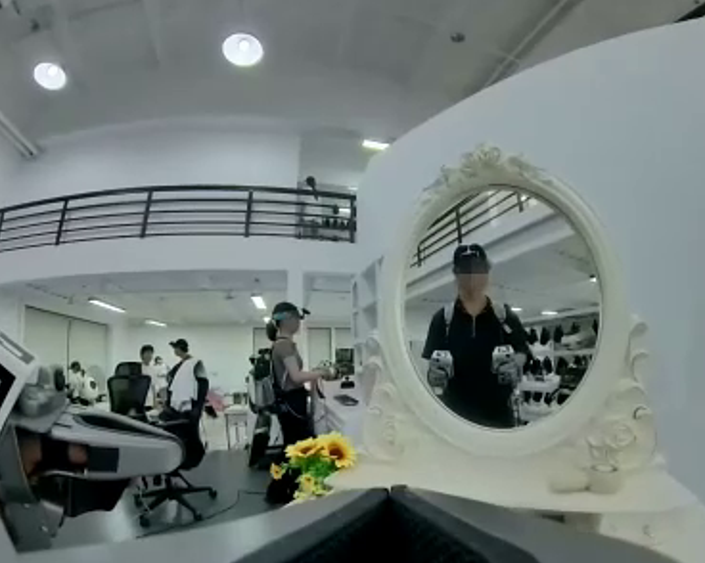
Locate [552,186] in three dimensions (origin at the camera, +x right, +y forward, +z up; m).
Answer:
(0.427, 0.556, 0.228)

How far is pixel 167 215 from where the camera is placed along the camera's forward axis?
3.985 metres

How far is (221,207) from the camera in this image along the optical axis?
13.684ft

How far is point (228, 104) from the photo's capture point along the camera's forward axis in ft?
14.507

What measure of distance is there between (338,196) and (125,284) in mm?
3459

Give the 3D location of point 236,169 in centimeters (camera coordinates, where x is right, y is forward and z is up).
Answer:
(-177.4, 441.5, 175.1)

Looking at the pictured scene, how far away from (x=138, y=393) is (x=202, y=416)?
4.050ft

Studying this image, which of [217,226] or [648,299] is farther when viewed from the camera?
[217,226]

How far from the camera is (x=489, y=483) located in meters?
0.442

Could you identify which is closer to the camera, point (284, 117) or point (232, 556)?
point (232, 556)

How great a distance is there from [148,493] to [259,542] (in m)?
2.631

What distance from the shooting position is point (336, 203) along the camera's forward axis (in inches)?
180.12

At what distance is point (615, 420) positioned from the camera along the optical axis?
0.383 meters

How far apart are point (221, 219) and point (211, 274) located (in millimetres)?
811

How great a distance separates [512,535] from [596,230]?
658 millimetres

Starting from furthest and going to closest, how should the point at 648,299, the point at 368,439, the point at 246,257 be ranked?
1. the point at 246,257
2. the point at 368,439
3. the point at 648,299

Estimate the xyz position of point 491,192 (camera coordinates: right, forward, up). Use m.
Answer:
(0.332, 0.672, 0.230)

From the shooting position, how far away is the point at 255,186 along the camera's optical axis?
4367mm

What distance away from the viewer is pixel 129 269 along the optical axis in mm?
3598

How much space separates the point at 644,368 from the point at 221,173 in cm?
504.7

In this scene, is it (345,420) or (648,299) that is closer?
(648,299)

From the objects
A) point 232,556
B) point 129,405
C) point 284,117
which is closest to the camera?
point 232,556

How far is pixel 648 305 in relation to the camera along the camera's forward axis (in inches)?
16.43
